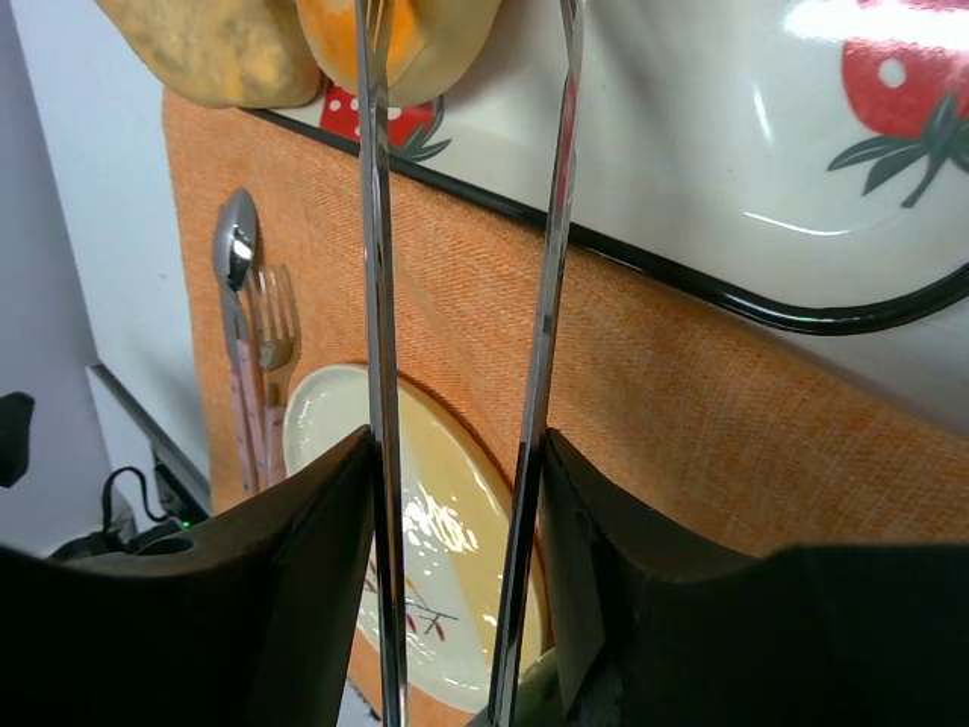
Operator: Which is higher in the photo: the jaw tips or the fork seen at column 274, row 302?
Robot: The fork seen at column 274, row 302
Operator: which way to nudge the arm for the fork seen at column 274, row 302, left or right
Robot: Left
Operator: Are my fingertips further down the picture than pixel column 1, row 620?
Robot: No
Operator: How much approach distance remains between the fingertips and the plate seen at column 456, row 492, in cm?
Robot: 5.4 cm
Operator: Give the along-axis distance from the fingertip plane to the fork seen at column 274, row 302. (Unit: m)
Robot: 0.174 m
